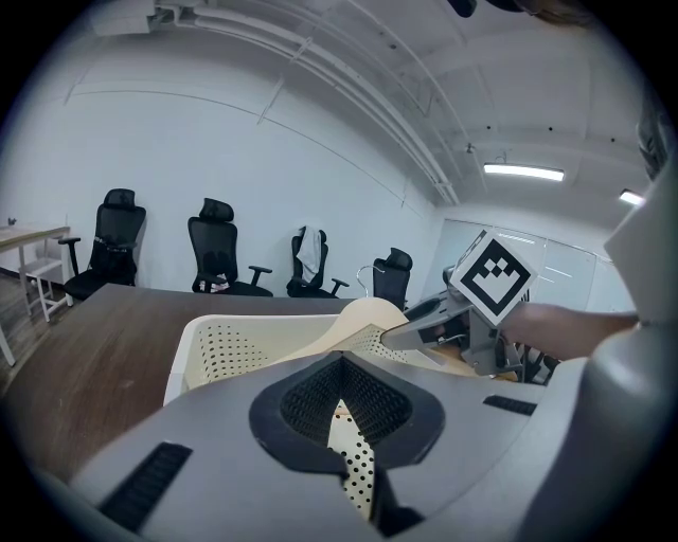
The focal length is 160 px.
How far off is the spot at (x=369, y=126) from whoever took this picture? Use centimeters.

182.8

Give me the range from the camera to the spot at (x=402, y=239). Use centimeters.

276.2

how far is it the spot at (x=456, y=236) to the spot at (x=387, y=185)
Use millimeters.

1965

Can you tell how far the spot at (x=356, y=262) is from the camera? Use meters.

2.318

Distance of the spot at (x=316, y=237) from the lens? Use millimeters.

1792

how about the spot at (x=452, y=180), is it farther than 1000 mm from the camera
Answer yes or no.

Yes.

